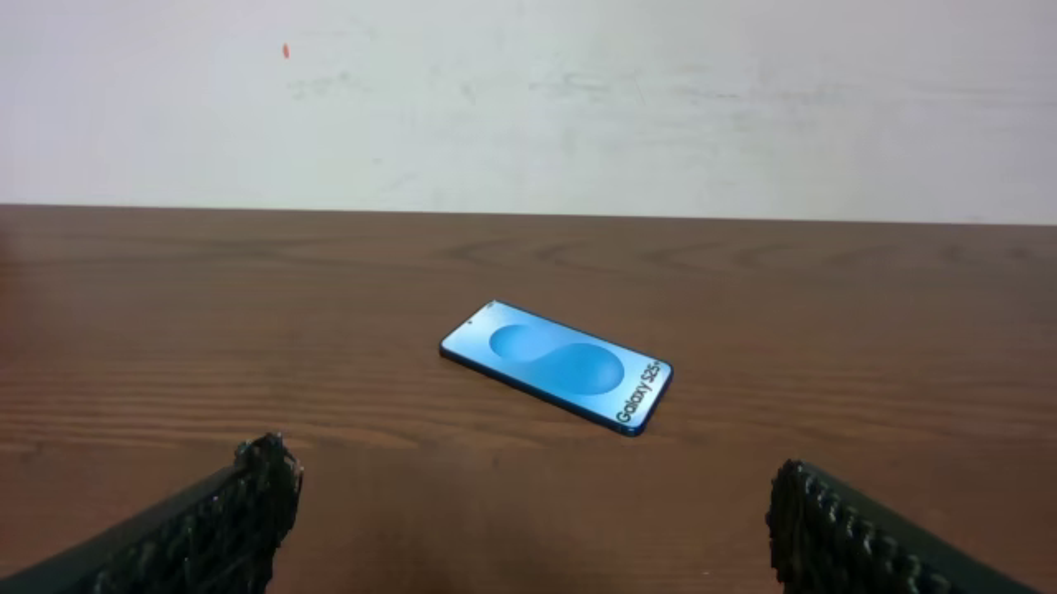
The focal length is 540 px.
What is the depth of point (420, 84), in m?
0.54
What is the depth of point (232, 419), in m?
0.33
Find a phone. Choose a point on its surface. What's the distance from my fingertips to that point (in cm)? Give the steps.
Where the fingertips would meet: pixel (527, 487), depth ≈ 9.5 cm
Phone: pixel (597, 378), depth ≈ 37.0 cm
Forward = object depth - fingertip depth = 37.0 - 9.5 = 27.5 cm
Right of the fingertips ≈ 4.5 cm
Down from the fingertips ≈ 2.2 cm
Total distance = √(forward² + right² + down²) = √(27.5² + 4.5² + 2.2²) = 28.0 cm
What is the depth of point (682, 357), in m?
0.41
